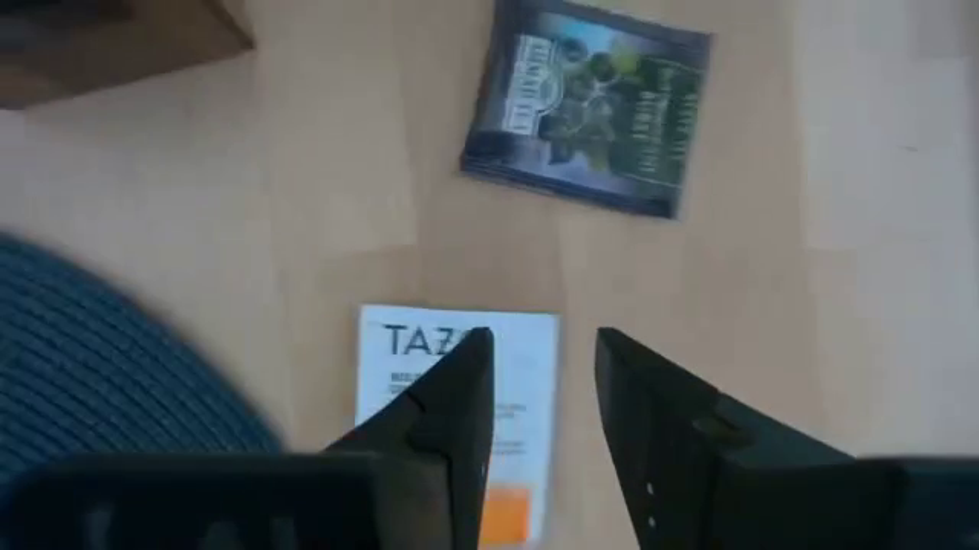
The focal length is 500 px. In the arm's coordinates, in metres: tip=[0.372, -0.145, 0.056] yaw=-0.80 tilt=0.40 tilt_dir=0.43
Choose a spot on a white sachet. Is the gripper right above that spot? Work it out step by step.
White sachet: pixel (525, 401)
Where the gripper would land: (494, 331)
Error right in the image ≈ 0.011 m
Error up in the image ≈ -0.025 m
Image right, in the arm's axes = (cos(yaw), sin(yaw)) = (cos(-0.80), sin(-0.80)) = (0.697, -0.717)
Image up, in the arm's axes = (-sin(yaw), cos(yaw)) = (0.717, 0.697)
Move = error right × image right + error up × image up = 0.011 × (0.697, -0.717) + (-0.025) × (0.717, 0.697) = (-0.010, -0.025) m
New position = tip + move = (0.372, -0.145) + (-0.010, -0.025) = (0.362, -0.170) m
Distance to move = √((-0.010)² + (-0.025)²) = 0.027 m
Lined up (within 0.02 m)? 0.027 ≥ 0.02, so no
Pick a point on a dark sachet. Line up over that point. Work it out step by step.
Dark sachet: pixel (589, 106)
Where the gripper would land: (494, 331)
Error right in the image ≈ 0.032 m
Error up in the image ≈ 0.076 m
Image right, in the arm's axes = (cos(yaw), sin(yaw)) = (cos(-0.80), sin(-0.80)) = (0.697, -0.717)
Image up, in the arm's axes = (-sin(yaw), cos(yaw)) = (0.717, 0.697)
Move = error right × image right + error up × image up = 0.032 × (0.697, -0.717) + 0.076 × (0.717, 0.697) = (0.077, 0.030) m
New position = tip + move = (0.372, -0.145) + (0.077, 0.030) = (0.449, -0.115) m
Distance to move = √(0.077² + 0.030²) = 0.083 m
Lined up to begin with (within 0.02 m)? 0.083 ≥ 0.02, so no
